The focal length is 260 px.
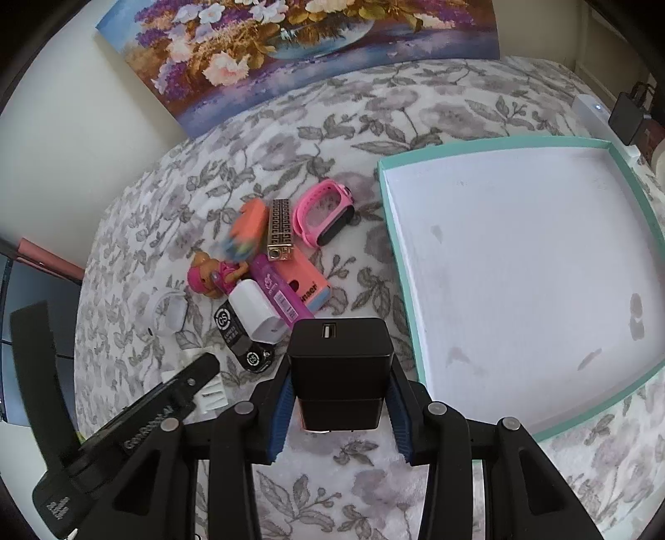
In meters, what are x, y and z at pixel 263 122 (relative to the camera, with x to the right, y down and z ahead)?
(-0.112, -0.260, 0.315)

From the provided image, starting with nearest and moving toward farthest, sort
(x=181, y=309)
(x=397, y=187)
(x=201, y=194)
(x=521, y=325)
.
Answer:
(x=521, y=325) → (x=397, y=187) → (x=181, y=309) → (x=201, y=194)

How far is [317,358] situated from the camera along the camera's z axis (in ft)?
0.309

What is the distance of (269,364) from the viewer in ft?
0.673

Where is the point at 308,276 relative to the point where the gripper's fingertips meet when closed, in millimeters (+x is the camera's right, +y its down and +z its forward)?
(-23, -49, 66)

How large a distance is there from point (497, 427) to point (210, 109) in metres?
0.550

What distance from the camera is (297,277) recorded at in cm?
19.9

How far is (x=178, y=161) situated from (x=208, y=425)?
517mm

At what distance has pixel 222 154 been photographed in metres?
0.327

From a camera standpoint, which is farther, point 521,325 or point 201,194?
point 201,194

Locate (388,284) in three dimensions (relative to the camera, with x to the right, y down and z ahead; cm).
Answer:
(4.0, -0.6, 19.5)

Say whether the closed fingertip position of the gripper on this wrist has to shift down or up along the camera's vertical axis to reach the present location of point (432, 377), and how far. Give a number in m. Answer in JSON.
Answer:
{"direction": "down", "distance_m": 0.024}

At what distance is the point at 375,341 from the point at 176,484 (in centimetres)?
8.8

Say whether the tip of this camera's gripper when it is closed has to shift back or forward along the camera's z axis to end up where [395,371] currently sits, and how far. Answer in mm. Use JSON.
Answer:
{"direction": "back", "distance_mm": 32}

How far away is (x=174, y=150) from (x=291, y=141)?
35.2 cm

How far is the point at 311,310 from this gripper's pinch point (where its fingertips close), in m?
0.074

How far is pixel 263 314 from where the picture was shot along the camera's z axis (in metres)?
0.177

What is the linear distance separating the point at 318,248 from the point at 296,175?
0.099 metres

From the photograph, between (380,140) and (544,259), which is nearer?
(544,259)

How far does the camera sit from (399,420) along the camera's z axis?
78 millimetres

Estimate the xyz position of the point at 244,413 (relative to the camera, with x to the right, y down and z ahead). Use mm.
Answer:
(-29, 38, 70)

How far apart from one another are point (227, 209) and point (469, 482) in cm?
32.6

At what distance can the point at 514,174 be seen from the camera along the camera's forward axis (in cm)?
17.5

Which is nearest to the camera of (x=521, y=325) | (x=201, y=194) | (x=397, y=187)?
(x=521, y=325)

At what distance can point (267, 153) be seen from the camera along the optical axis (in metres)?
0.287

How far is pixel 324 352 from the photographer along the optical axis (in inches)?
3.77

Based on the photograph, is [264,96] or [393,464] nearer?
[393,464]
